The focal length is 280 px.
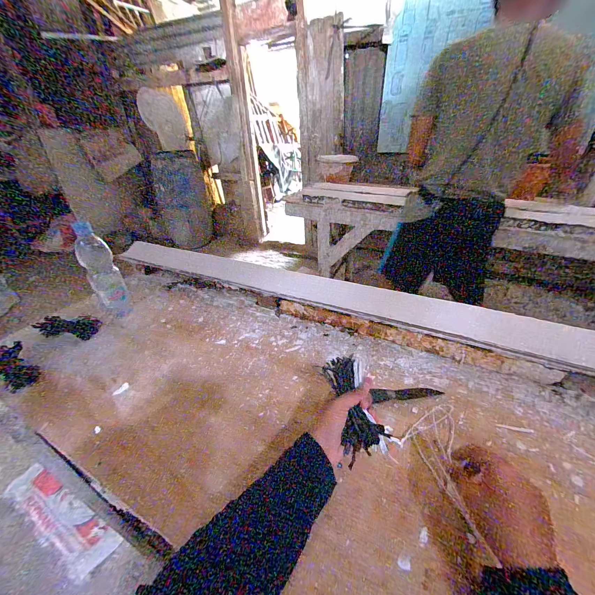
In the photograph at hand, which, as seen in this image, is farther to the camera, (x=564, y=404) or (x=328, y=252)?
(x=328, y=252)

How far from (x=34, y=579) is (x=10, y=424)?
25.2cm

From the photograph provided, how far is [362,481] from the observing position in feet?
1.23

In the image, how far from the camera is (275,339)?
2.043ft

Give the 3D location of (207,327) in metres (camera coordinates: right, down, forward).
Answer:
(-0.216, 0.072, 0.664)

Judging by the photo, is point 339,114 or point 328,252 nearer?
point 328,252

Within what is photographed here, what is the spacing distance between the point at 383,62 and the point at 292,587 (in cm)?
262.8

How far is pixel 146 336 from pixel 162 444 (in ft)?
0.92

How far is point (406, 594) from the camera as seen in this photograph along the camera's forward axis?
11.49 inches

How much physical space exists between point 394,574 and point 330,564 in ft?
0.23

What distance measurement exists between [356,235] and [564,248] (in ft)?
2.90

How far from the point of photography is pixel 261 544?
308 millimetres

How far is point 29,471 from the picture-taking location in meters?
0.47

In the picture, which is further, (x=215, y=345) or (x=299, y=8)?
(x=299, y=8)

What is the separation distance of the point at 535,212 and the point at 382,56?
4.980 feet

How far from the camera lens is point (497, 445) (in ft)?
1.36

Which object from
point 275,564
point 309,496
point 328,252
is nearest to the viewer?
point 275,564

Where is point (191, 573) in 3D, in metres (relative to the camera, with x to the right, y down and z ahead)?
(-0.105, 0.272, 0.272)

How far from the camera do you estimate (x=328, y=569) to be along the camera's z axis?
1.007 ft

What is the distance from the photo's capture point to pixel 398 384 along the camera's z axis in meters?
0.51

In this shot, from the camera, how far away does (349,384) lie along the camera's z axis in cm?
39.3

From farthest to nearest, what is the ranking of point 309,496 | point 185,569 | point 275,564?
point 309,496 > point 275,564 > point 185,569

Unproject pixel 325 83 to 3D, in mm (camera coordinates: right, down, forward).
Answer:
(206, -1593, 2052)
